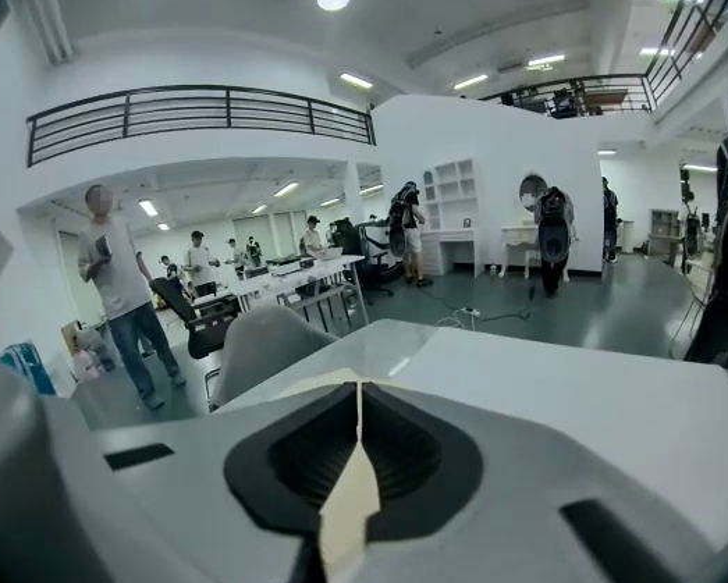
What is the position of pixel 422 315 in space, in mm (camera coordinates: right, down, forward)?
(679, 278, 2408)

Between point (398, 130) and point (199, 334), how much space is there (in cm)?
496.2

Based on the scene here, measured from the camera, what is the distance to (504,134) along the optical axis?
101.16 inches

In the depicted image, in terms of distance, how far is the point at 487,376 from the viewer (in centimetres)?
36.5

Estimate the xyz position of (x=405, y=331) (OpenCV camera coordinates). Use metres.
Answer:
(0.116, 0.113, 0.578)

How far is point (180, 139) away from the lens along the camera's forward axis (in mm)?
1969

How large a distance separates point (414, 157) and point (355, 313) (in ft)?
11.157

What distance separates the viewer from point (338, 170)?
14.802 feet

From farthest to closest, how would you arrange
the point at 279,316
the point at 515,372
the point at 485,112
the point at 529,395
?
the point at 485,112 > the point at 279,316 > the point at 515,372 > the point at 529,395

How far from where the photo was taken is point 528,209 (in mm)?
2806

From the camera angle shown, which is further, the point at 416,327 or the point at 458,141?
the point at 458,141

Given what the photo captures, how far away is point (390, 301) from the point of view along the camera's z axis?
2.974 metres

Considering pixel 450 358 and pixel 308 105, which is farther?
pixel 308 105

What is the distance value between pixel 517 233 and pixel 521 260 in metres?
0.588

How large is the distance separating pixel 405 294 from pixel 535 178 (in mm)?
2816

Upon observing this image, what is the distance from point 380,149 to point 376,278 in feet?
10.962

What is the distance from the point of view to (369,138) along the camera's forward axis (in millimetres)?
4469

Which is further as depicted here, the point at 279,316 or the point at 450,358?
the point at 279,316

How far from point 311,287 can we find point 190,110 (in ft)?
11.248

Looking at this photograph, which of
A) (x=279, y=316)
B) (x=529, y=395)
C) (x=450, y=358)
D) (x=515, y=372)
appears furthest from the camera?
(x=279, y=316)

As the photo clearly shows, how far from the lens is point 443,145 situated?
330.3cm

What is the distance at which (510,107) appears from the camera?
2317mm

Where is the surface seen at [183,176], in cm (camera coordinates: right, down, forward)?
(-300.5, -188.5, 253.3)
